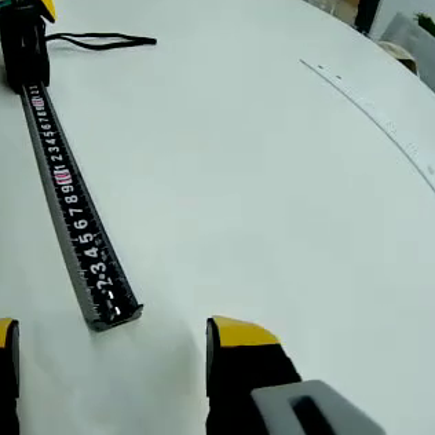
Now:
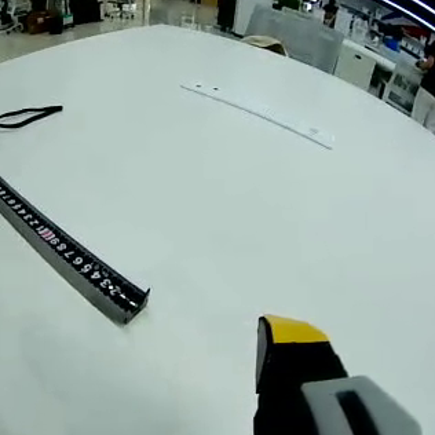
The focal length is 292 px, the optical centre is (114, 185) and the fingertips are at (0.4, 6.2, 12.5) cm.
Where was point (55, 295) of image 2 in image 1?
[42, 258]
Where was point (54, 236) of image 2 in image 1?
[70, 181]
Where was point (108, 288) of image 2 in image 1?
[97, 276]
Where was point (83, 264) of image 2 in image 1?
[84, 232]
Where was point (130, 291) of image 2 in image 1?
[122, 292]
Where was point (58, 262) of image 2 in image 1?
[58, 217]
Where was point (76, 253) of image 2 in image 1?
[83, 214]
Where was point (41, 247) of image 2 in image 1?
[50, 191]
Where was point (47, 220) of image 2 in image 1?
[72, 160]
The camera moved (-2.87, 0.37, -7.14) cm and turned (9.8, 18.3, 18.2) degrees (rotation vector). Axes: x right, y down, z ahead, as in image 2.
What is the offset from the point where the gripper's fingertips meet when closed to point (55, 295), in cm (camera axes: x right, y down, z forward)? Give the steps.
In image 1: (42, 258)
Lens distortion: small
Corrected for the turn = (42, 258) rotated by (-9.8, -18.3, -18.2) degrees = (-35, 368)
Disparity in x = -35 − 55 = -90 px
Pixels from centre = -35 − 114 = -149 px
Depth = (focal length × move right − pixels from centre × move ahead) / disparity = (292 × (-2.87) − (-149) × (-7.14)) / (-90) = (-838.04 − 1063.86) / (-90) = -1901.9 / (-90) = 21.1 cm
Right of the camera ≈ -4.6 cm
Down from the camera ≈ 8.5 cm
Offset = (right, down, depth) − fingertips = (-4.6, 8.5, 21.1) − (0.4, 6.2, 12.5) = (-5.0, 2.3, 8.6) cm
If I closed now, would that point be between the fingertips? no
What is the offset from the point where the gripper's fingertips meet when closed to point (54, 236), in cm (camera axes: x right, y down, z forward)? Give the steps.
In image 1: (70, 181)
Lens distortion: small
Corrected for the turn = (70, 181) rotated by (-9.8, -18.3, -18.2) degrees = (-25, 265)
Disparity in x = -25 − 54 = -79 px
Pixels from centre = -25 − 114 = -139 px
Depth = (focal length × move right − pixels from centre × move ahead) / disparity = (292 × (-2.87) − (-139) × (-7.14)) / (-79) = (-838.04 − 992.46) / (-79) = -1830.5 / (-79) = 23.2 cm
Right of the camera ≈ -4.9 cm
Down from the camera ≈ 4.2 cm
Offset = (right, down, depth) − fingertips = (-4.9, 4.2, 23.2) − (0.4, 6.2, 12.5) = (-5.3, -2.0, 10.7) cm
If I closed now, would that point be between the fingertips? no
